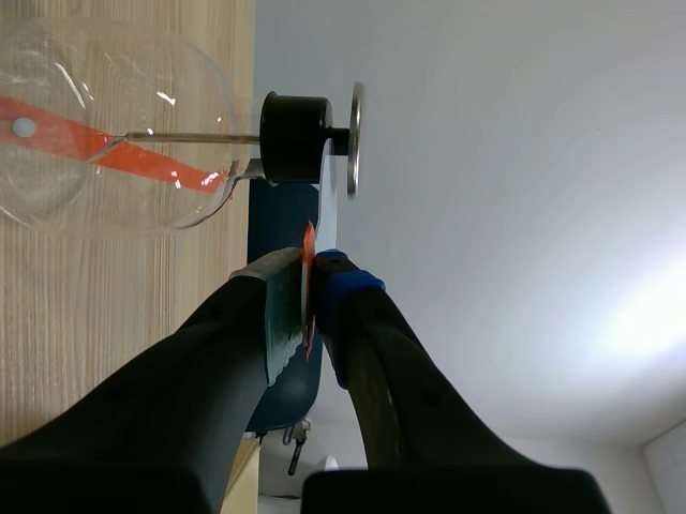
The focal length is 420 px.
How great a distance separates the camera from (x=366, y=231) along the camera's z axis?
4.412 feet

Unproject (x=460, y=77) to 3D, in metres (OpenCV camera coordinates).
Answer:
(0.272, -0.438, 1.029)

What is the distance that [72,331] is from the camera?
0.767 feet

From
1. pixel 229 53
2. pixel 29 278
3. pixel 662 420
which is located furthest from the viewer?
pixel 662 420

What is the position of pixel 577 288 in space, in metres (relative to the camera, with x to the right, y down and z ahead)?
(0.813, 0.121, 1.489)

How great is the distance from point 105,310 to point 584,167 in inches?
49.43

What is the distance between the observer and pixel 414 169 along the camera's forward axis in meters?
1.194

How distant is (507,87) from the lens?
1038 mm

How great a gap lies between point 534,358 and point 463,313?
0.457 metres

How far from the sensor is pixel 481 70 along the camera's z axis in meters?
1.014

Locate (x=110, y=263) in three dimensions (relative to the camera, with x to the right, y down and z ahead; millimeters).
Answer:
(-153, 6, 266)

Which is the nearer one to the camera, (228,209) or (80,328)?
(80,328)

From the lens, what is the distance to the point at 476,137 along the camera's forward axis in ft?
3.698

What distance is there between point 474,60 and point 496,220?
0.493 metres

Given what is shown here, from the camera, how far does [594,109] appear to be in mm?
1065

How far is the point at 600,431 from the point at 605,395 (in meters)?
0.395

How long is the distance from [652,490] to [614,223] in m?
1.939

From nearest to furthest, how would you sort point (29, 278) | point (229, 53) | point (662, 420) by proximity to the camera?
point (29, 278), point (229, 53), point (662, 420)

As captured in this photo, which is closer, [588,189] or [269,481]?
[588,189]

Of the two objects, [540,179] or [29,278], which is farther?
[540,179]

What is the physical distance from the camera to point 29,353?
8.04 inches

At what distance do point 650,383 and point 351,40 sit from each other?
1975mm

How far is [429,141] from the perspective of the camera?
1.139 m
